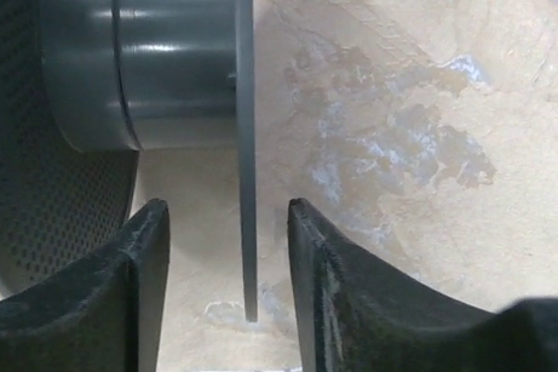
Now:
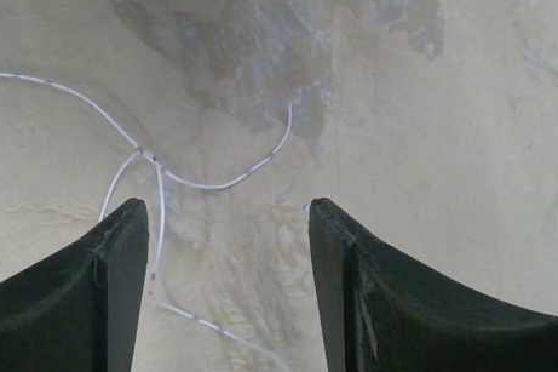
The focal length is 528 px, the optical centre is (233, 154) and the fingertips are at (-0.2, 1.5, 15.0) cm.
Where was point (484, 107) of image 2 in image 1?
out of view
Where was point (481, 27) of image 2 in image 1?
[517, 124]
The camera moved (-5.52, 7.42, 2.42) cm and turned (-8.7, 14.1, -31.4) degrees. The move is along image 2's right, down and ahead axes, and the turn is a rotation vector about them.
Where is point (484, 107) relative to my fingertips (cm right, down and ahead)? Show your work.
In image 1: out of view, so can't triangulate
Estimated depth ≈ 29.2 cm
Right of the camera = (x − centre x) × depth / focal length = (484 − 233) × 29.2 / 528 = 13.9 cm
Down from the camera = (y − centre y) × depth / focal length = (107 − 154) × 29.2 / 528 = -2.6 cm
Offset = (right, down, depth) − fingertips = (13.9, -2.6, 29.2) − (-0.2, 1.5, 15.0) = (14.1, -4.1, 14.2) cm
Would closing now pinch that exact spot? no
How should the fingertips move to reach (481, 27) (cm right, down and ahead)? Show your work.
In image 1: (517, 124)
Lens distortion: small
Corrected for the turn = (517, 124) rotated by (8.7, -14.1, 31.4) degrees = (369, 159)
Parallax in y = 159 − 27 = 132 px
Pixels from centre = 159 − 154 = 5 px
Depth = (focal length × move down − pixels from centre × move ahead) / parallax = (528 × 7.42 − 5 × 2.42) / 132 = (3917.76 − 12.1) / 132 = 3905.66 / 132 = 29.6 cm
Right of the camera = (x − centre x) × depth / focal length = (481 − 233) × 29.6 / 528 = 13.9 cm
Down from the camera = (y − centre y) × depth / focal length = (27 − 154) × 29.6 / 528 = -7.1 cm
Offset = (right, down, depth) − fingertips = (13.9, -7.1, 29.6) − (-0.2, 1.5, 15.0) = (14.1, -8.6, 14.6) cm
Would closing now pinch that exact spot? no
